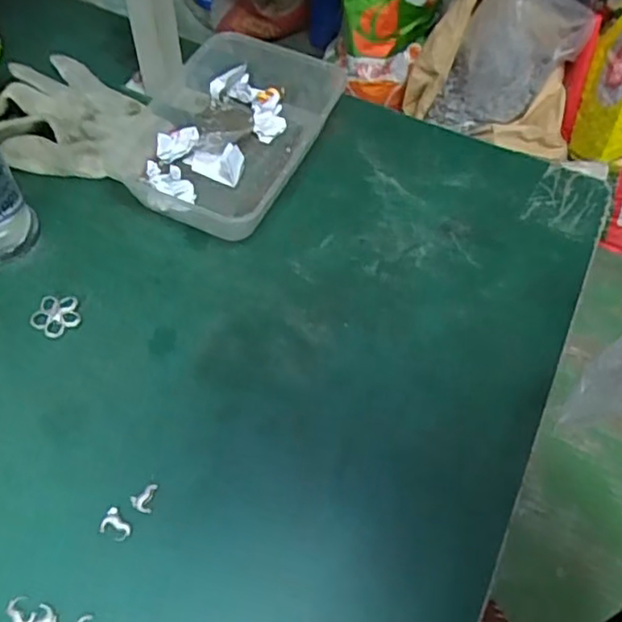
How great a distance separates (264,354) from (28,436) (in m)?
0.181

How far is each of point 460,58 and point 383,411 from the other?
0.988m

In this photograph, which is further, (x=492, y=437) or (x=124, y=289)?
(x=124, y=289)

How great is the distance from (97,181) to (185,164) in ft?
0.273

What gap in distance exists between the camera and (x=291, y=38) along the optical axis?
1.900m

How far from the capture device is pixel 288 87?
0.655 meters

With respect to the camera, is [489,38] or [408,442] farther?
[489,38]

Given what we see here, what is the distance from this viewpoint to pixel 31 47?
0.691 meters

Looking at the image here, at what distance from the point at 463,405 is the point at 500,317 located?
0.292 ft

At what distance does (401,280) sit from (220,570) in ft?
0.886

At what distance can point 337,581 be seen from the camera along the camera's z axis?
411mm

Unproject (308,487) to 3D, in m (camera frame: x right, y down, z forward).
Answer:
(-0.002, 0.124, 0.441)

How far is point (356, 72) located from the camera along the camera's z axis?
1.463m

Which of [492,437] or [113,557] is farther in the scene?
[492,437]

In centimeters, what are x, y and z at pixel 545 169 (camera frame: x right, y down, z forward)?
(22.2, -13.4, 59.6)

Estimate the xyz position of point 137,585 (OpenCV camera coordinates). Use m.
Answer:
(-0.111, 0.175, 0.401)

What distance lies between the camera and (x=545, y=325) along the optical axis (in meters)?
0.514

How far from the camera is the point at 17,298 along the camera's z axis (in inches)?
20.45

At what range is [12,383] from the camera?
1.564 ft

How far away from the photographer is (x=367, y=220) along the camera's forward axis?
0.574 meters

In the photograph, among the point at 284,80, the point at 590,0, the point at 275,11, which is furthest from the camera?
the point at 275,11

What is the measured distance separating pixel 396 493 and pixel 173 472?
157 millimetres

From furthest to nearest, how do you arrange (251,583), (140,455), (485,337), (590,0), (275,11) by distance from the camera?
(275,11)
(590,0)
(485,337)
(140,455)
(251,583)
